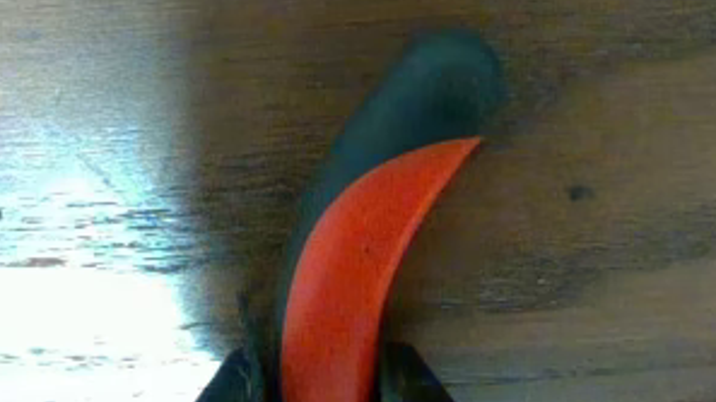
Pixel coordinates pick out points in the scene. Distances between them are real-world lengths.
distance from pixel column 114, row 326 to pixel column 222, row 126 is roughly 30mm
The 3D distance between pixel column 235, row 176 and pixel column 630, row 345 comes to 52mm.
The distance from the camera to pixel column 114, row 326 is 98mm.
Measured from the camera, pixel column 459, row 46 is 84mm away.
